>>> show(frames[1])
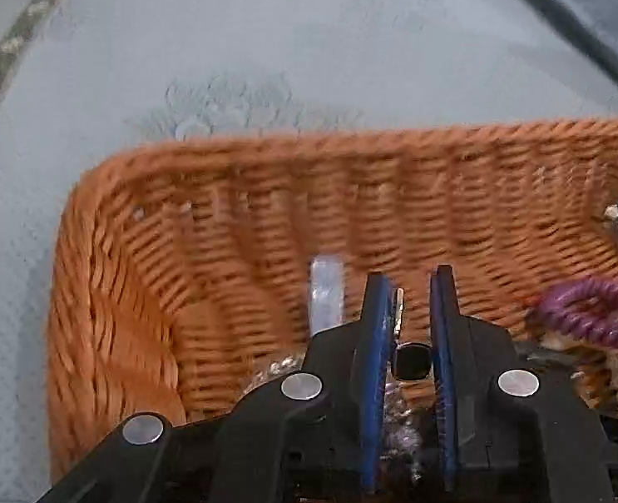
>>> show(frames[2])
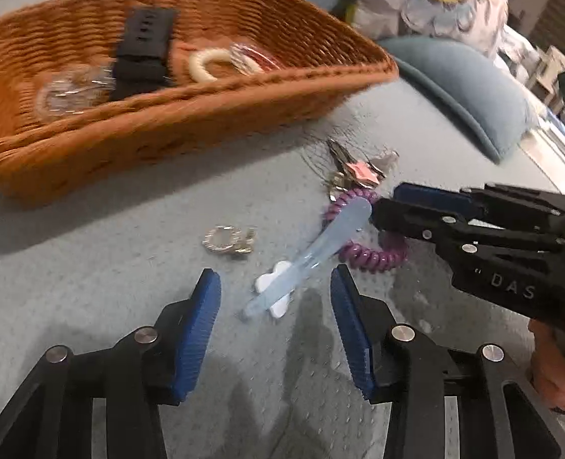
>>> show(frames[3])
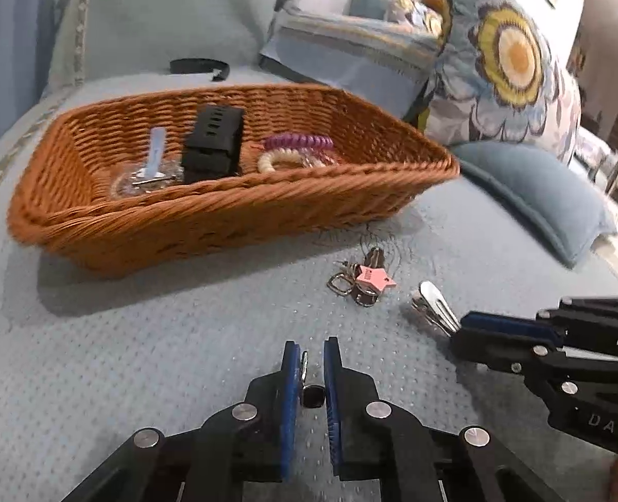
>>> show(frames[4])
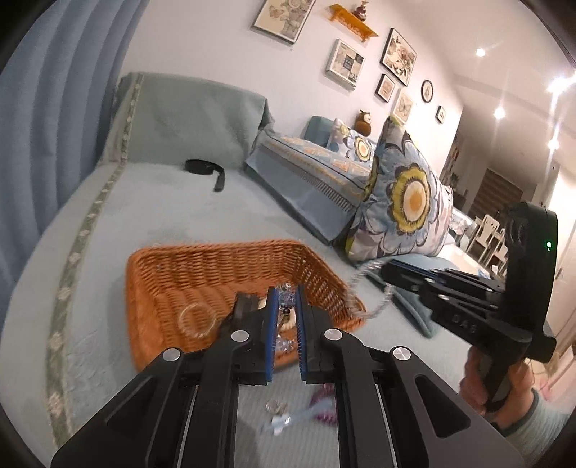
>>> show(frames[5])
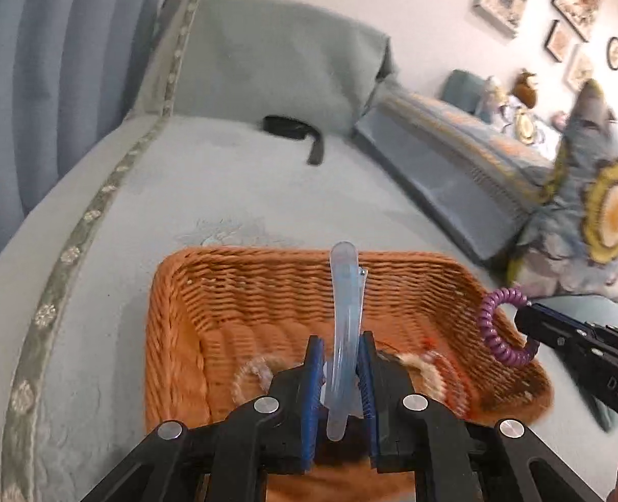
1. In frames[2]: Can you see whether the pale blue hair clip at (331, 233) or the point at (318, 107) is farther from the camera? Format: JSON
{"value": "point at (318, 107)"}
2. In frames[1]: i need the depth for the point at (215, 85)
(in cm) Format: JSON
{"value_cm": 33.5}
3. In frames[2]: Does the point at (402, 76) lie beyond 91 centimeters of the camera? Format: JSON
{"value": false}
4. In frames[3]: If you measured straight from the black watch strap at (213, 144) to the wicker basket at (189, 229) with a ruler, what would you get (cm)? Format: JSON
{"value_cm": 4.5}
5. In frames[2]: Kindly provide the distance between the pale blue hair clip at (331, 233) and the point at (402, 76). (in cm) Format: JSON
{"value_cm": 37.5}
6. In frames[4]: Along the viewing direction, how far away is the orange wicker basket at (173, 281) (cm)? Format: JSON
{"value_cm": 28.2}
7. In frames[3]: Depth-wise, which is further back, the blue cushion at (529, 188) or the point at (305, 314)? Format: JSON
{"value": "blue cushion at (529, 188)"}
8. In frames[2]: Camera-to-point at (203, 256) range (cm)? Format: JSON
{"value_cm": 14.2}
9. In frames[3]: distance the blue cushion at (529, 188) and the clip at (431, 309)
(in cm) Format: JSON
{"value_cm": 34.0}
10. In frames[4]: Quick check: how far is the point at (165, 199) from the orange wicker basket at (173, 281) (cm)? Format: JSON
{"value_cm": 35.7}
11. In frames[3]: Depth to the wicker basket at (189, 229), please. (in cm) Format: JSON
{"value_cm": 15.2}
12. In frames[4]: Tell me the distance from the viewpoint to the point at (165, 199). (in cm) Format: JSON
{"value_cm": 54.3}
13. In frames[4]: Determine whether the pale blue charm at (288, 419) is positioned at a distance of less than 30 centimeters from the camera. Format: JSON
{"value": true}
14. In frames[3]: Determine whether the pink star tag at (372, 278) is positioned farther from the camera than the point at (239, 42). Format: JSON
{"value": false}
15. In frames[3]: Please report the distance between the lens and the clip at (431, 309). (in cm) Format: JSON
{"value_cm": 16.2}
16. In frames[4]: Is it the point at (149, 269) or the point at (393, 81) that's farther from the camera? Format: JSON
{"value": "point at (393, 81)"}
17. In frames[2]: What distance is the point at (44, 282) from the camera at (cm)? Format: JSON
{"value_cm": 10.9}
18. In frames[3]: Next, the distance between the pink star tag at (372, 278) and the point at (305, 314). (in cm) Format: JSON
{"value_cm": 4.4}
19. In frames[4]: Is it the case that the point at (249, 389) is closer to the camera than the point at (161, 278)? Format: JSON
{"value": true}
